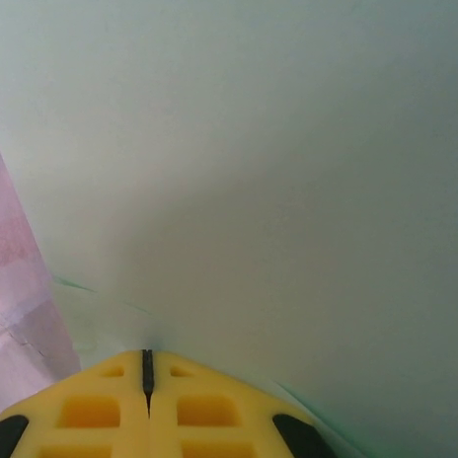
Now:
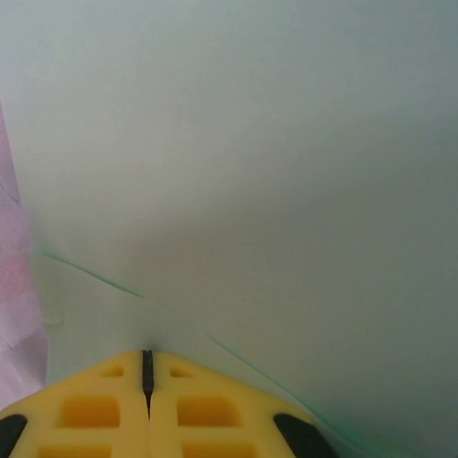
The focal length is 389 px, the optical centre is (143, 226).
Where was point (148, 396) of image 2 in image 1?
on the gripper
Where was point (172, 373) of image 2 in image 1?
on the gripper
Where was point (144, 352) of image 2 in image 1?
on the gripper
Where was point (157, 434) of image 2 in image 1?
on the gripper
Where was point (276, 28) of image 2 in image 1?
out of view
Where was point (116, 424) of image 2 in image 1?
on the gripper
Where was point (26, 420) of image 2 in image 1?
on the gripper
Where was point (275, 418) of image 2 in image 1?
on the gripper
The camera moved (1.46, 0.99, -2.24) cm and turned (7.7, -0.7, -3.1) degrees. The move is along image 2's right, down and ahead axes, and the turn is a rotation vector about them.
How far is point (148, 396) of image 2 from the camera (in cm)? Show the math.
In image 1: it moves with the camera, so can't triangulate
Depth by eye ≈ 6.8 cm
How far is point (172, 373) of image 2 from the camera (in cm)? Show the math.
In image 1: it moves with the camera, so can't triangulate
Depth by eye ≈ 7.9 cm
